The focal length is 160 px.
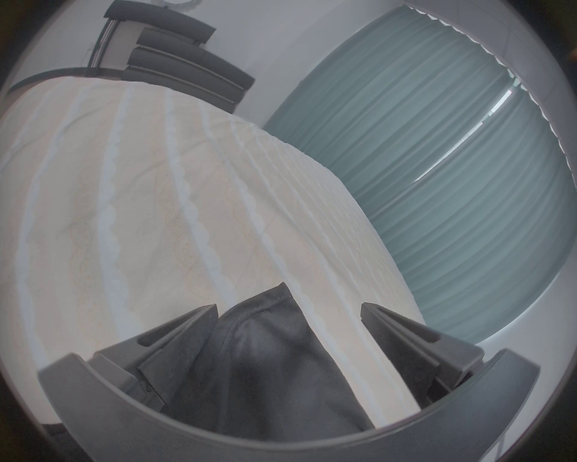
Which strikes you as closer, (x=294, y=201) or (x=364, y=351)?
(x=364, y=351)

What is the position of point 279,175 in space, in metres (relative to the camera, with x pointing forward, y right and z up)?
(0.311, -0.016, 0.113)

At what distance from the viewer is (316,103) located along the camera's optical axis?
135.4 cm

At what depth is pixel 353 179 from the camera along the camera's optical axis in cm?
126.9

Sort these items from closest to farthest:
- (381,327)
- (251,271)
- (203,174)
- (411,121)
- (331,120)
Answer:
(381,327), (251,271), (203,174), (411,121), (331,120)

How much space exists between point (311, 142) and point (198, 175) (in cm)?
158.4

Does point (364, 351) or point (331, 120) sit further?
point (331, 120)

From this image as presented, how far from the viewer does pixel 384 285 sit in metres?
0.413

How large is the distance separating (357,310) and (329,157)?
1.442m

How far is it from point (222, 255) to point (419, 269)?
1454 millimetres

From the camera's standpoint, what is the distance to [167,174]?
0.136 metres

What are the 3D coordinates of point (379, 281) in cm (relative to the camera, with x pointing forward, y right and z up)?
(39.1, 25.9, -14.4)

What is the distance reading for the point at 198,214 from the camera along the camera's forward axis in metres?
0.139

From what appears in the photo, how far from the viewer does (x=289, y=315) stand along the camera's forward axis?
0.140 m

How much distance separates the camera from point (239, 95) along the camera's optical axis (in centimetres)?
131.6

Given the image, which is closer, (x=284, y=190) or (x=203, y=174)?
(x=203, y=174)

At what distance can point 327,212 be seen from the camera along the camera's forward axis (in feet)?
1.267

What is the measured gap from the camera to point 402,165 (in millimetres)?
1016

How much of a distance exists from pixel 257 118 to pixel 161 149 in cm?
200.3

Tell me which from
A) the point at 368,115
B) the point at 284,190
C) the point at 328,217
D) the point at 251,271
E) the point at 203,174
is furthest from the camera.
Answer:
the point at 368,115

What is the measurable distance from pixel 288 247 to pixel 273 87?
2.017m

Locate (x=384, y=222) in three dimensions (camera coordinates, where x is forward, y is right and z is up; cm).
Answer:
(115.5, 79.6, 6.8)

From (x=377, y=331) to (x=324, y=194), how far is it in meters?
0.445
